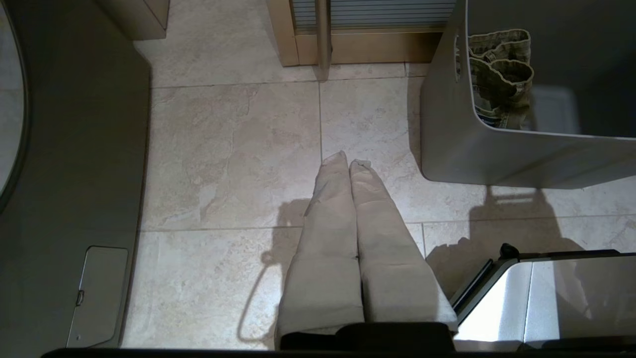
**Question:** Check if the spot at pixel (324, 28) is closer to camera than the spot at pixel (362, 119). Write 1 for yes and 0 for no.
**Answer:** 1

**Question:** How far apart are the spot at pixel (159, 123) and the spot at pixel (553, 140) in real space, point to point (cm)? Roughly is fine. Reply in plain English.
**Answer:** I get 80 cm.

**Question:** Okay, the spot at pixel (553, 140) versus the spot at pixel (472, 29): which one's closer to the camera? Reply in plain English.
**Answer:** I'd say the spot at pixel (553, 140).

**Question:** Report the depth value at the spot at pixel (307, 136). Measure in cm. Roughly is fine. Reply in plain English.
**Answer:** The camera is 75 cm from the spot at pixel (307, 136).

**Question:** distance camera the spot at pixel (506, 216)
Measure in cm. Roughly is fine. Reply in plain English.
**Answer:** I'd say 67 cm.

